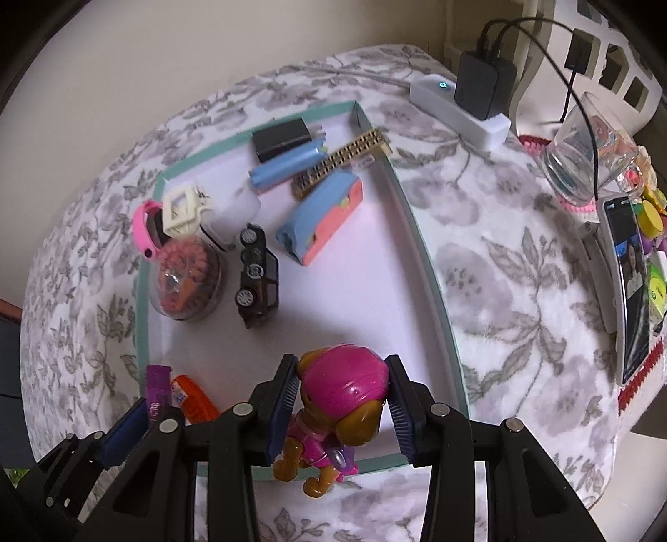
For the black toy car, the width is 2.5 cm.
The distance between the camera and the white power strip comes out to 19.7 cm.
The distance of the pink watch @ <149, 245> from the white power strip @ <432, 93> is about 31.2 cm.
